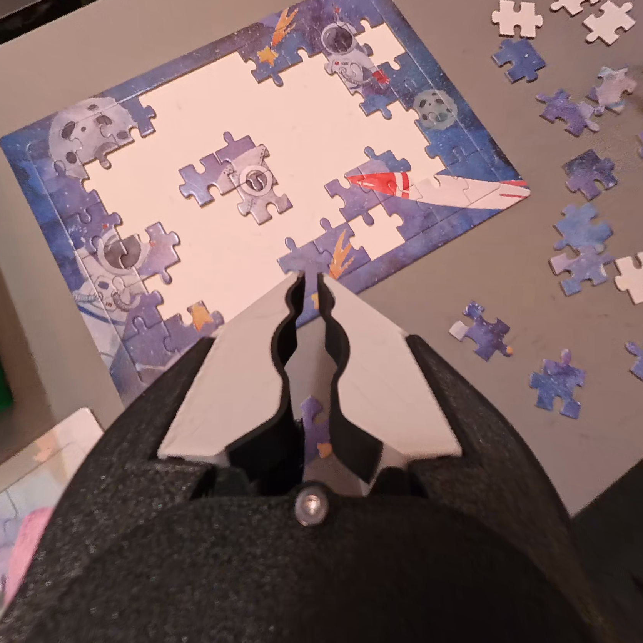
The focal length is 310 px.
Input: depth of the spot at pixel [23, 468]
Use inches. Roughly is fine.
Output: Estimated at 7 inches.
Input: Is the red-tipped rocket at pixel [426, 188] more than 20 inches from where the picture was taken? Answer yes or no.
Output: no
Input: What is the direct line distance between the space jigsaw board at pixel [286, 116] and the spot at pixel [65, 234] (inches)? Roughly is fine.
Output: I get 7 inches.
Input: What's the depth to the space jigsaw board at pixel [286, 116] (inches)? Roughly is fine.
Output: I'd estimate 9 inches.
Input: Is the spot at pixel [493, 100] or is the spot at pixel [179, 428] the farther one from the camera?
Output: The spot at pixel [493, 100] sits farther back.
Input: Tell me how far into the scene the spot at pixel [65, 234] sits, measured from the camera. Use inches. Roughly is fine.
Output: 8 inches or so.
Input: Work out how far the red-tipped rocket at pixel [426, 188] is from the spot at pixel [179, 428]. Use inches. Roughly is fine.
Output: It's about 8 inches.
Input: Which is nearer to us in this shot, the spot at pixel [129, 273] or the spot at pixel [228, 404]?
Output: The spot at pixel [228, 404] is nearer the lens.
